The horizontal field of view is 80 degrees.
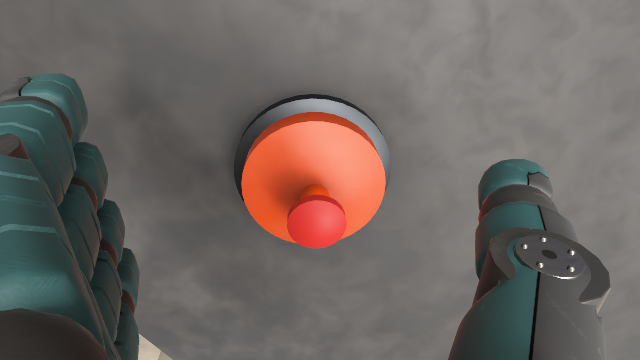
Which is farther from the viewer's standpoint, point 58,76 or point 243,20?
point 243,20

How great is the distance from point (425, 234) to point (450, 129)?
98 mm

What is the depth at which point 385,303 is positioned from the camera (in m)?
0.373

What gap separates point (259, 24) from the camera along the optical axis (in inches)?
9.43

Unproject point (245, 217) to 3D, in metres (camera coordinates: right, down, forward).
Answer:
(-0.061, 0.031, 0.313)

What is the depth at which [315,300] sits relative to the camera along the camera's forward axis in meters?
0.366

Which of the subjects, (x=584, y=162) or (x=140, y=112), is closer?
(x=140, y=112)

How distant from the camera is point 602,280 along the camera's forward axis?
105 millimetres

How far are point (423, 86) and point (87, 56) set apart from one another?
22.1 cm

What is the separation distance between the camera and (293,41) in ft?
0.806

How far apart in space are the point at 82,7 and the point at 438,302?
37.1 centimetres

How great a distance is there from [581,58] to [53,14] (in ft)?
1.115

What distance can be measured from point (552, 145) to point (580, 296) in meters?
0.231

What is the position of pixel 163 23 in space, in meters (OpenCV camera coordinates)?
(-0.096, -0.096, 0.236)

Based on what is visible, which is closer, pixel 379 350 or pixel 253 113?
pixel 253 113

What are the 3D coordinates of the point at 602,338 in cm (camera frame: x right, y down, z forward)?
(7.1, 4.0, 9.6)

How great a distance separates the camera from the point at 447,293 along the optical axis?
37.0 centimetres

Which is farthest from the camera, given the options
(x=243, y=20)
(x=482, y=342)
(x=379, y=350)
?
(x=379, y=350)

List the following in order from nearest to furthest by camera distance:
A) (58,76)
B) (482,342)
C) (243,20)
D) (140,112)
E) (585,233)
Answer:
(482,342), (58,76), (243,20), (140,112), (585,233)

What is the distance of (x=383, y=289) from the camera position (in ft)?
1.191

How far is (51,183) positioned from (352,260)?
0.888ft

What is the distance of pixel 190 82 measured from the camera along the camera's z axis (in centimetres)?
25.5

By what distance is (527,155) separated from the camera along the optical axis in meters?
0.297
